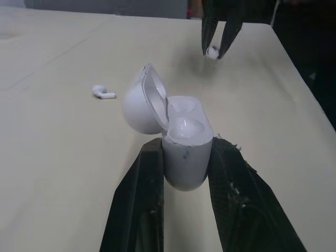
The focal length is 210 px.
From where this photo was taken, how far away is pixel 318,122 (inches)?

9.4

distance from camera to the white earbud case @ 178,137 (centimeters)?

7.9

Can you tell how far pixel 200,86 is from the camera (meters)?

0.279

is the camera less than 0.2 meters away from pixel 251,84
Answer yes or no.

No.

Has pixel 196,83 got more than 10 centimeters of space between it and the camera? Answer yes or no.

Yes.

